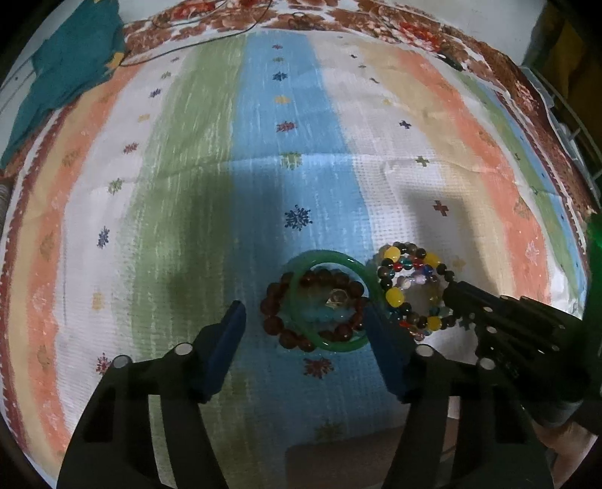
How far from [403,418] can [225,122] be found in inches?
13.07

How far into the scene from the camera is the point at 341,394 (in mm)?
144

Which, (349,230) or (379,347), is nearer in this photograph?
(379,347)

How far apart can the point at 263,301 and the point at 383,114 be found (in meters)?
0.253

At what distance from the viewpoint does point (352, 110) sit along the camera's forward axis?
0.237m

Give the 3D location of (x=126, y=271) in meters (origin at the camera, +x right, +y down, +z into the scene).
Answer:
(-0.147, 0.019, 0.149)

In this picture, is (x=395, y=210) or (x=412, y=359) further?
(x=395, y=210)

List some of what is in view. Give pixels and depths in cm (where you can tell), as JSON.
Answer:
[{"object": "shiny green bangle", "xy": [330, 301]}, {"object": "cloth", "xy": [263, 169], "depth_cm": 19.7}]

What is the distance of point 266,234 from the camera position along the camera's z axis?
0.585 feet

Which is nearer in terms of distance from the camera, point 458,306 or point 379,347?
point 379,347

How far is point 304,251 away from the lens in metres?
0.176

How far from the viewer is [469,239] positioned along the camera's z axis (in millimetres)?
194

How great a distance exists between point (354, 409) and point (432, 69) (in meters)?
0.608

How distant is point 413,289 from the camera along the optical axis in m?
0.172

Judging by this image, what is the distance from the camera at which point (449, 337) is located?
0.162 m

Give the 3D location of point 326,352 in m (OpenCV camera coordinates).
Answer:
(0.016, 0.075, 0.154)

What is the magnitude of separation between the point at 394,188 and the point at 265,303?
0.153m

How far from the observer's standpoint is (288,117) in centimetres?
22.4
